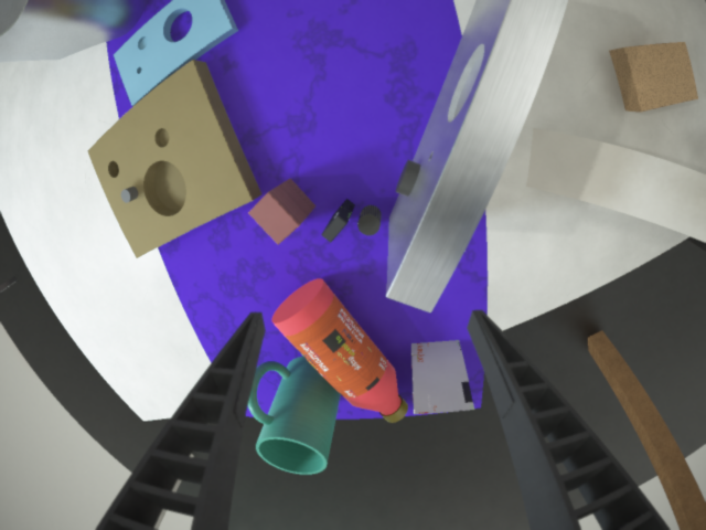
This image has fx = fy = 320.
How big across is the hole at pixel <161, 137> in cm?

1.7

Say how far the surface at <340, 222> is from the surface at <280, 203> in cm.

4.4

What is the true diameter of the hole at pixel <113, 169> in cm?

1.8

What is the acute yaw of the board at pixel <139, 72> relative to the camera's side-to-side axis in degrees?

23

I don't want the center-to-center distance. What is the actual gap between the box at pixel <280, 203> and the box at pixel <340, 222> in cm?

1.6

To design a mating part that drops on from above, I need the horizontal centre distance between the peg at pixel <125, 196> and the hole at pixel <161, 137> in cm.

6.7

